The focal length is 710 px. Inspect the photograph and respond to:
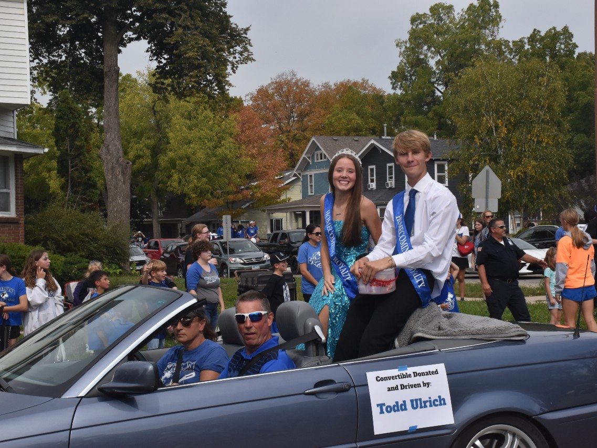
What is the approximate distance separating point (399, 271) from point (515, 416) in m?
1.02

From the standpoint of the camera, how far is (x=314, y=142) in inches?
2217

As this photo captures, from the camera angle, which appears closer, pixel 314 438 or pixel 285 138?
pixel 314 438

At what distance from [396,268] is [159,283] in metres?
5.08

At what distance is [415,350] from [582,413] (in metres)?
1.05

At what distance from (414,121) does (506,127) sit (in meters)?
24.7

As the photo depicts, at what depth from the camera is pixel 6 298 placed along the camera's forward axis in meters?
7.47

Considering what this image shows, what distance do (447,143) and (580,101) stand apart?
1391cm

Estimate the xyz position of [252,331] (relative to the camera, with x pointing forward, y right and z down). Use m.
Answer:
(4.07, -0.26, 0.62)

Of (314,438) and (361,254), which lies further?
(361,254)

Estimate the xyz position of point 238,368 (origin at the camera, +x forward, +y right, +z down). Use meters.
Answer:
(3.98, -0.34, 0.82)

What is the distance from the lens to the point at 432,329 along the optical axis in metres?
4.10

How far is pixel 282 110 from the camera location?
69046mm

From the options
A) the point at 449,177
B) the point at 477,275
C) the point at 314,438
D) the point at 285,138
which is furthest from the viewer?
the point at 285,138

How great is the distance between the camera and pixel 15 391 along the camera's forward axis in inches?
132

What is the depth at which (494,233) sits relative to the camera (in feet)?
29.3

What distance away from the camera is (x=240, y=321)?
4.09m

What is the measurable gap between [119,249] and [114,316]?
803 inches

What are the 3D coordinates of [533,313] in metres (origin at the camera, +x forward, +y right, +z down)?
(13.12, 4.34, 1.65)

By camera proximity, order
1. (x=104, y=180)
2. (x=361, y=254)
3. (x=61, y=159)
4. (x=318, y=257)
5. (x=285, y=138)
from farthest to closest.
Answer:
(x=285, y=138) → (x=104, y=180) → (x=61, y=159) → (x=318, y=257) → (x=361, y=254)

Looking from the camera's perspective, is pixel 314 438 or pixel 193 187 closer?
pixel 314 438

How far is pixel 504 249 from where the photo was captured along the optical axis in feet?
29.1

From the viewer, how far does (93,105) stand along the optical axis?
97.0 feet
